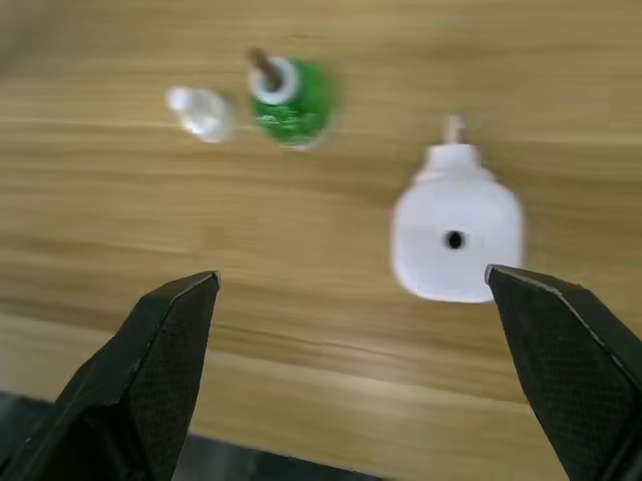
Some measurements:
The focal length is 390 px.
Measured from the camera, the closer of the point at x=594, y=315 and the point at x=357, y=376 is the point at x=594, y=315.
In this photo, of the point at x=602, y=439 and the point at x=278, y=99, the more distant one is the point at x=278, y=99.
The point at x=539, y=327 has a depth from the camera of 8 cm.
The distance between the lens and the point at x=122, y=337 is 7 cm.
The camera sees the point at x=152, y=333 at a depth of 7 cm.
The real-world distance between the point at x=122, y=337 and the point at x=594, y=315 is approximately 8 cm.
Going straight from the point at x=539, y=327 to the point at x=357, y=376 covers 19 cm.
